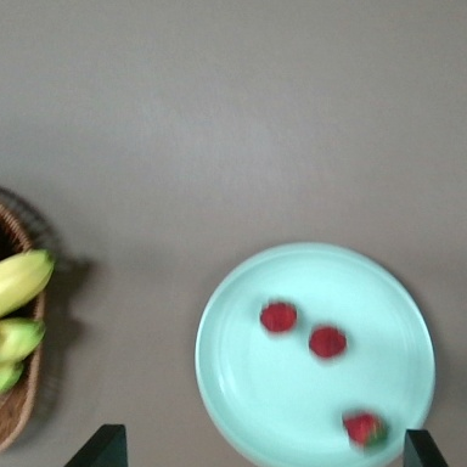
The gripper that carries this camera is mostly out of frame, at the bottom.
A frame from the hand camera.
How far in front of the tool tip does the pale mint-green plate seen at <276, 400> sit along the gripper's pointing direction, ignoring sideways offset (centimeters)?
25.2
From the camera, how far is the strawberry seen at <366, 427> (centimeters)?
38.5
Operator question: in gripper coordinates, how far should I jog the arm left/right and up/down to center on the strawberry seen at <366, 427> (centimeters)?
right 6.8, down 7.9
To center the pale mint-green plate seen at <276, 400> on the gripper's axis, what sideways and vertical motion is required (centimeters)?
left 0.7, down 7.0
